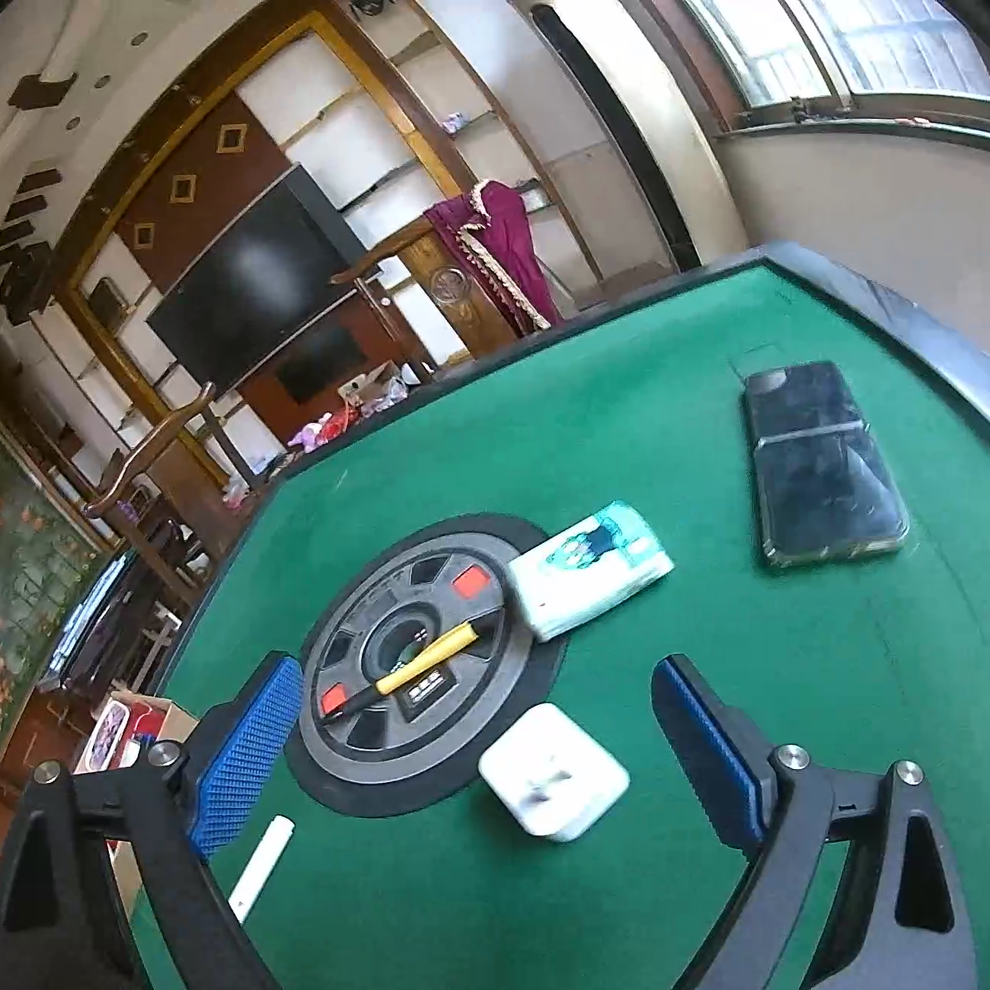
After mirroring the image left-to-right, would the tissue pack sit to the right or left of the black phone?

right

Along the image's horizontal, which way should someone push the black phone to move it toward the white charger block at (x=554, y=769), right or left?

left

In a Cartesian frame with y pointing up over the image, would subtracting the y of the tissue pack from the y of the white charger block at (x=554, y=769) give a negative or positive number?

negative

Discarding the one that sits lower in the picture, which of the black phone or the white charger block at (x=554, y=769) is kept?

the black phone

